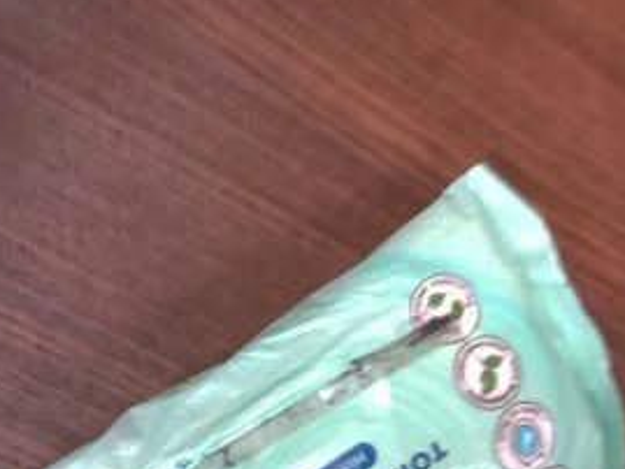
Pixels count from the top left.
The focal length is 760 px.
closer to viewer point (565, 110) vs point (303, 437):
Point (303, 437)
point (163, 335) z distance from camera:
0.173 meters
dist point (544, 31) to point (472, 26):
0.018 meters
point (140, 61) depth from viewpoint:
0.178 meters
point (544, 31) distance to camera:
0.179 meters
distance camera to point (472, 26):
0.179 meters
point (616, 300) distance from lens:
0.173 meters
